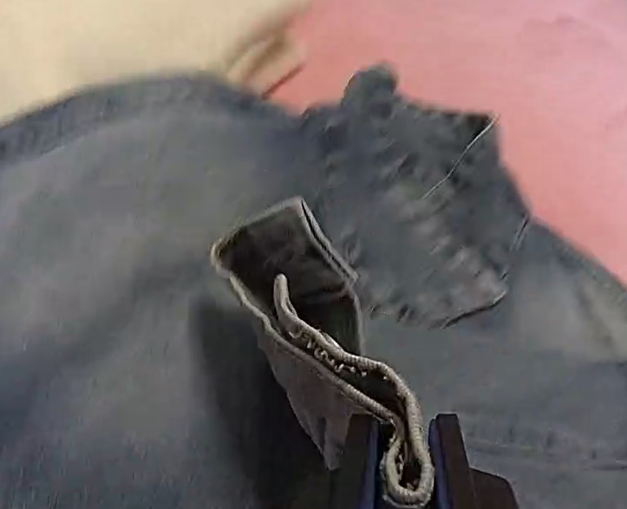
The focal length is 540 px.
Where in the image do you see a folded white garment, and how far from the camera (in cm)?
(48, 13), 28.0 cm

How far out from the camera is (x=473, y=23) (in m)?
0.578

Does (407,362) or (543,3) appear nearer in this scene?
(407,362)

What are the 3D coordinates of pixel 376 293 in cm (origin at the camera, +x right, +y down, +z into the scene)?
(3.2, 2.0, 26.6)

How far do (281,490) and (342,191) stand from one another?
0.550 ft

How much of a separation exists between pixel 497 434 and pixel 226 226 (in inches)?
6.27

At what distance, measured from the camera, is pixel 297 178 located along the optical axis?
27.8 cm

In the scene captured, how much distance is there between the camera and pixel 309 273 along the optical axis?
166 mm

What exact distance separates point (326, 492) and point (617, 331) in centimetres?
28.5

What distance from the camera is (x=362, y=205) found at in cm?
30.0

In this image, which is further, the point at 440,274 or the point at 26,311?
the point at 440,274

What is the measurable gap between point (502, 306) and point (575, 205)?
15.3 centimetres

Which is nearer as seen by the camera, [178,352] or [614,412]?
[178,352]

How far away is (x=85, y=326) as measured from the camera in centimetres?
20.0

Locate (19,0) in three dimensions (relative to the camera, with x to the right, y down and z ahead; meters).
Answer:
(-0.194, -0.164, 0.278)

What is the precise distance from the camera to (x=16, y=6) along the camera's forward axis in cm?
27.4

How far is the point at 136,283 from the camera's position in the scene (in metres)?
0.214

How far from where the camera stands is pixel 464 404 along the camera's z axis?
0.232 metres
